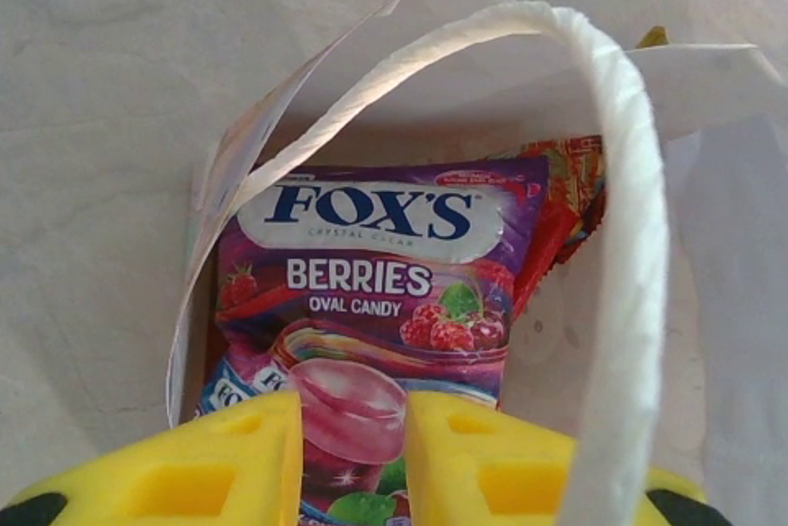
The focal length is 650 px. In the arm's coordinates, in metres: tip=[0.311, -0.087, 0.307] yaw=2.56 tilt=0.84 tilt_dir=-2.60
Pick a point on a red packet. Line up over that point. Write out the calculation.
Red packet: pixel (567, 179)
Going straight down, the gripper lands at: (118, 382)
Gap right in the picture ≈ 0.140 m
Gap up in the picture ≈ 0.079 m
Picture right, in the arm's axes = (cos(yaw), sin(yaw)) = (cos(2.56), sin(2.56)) = (-0.836, 0.549)
Picture up, in the arm's axes = (-sin(yaw), cos(yaw)) = (-0.549, -0.836)
Move = gap right × picture right + gap up × picture up = 0.140 × (-0.836, 0.549) + 0.079 × (-0.549, -0.836) = (-0.160, 0.011) m
New position = tip + move = (0.311, -0.087) + (-0.160, 0.011) = (0.151, -0.076) m
Distance to move = √((-0.160)² + 0.011²) = 0.160 m
Lined up to begin with (within 0.02 m)? 0.160 ≥ 0.02, so no
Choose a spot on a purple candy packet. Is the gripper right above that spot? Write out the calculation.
Purple candy packet: pixel (375, 281)
Going straight down, the gripper lands at: (118, 382)
Gap right in the picture ≈ 0.060 m
Gap up in the picture ≈ 0.036 m
Picture right, in the arm's axes = (cos(yaw), sin(yaw)) = (cos(2.56), sin(2.56)) = (-0.836, 0.549)
Picture up, in the arm's axes = (-sin(yaw), cos(yaw)) = (-0.549, -0.836)
Move = gap right × picture right + gap up × picture up = 0.060 × (-0.836, 0.549) + 0.036 × (-0.549, -0.836) = (-0.070, 0.003) m
New position = tip + move = (0.311, -0.087) + (-0.070, 0.003) = (0.241, -0.084) m
Distance to move = √((-0.070)² + 0.003²) = 0.070 m
Lined up (within 0.02 m)? 0.070 ≥ 0.02, so no
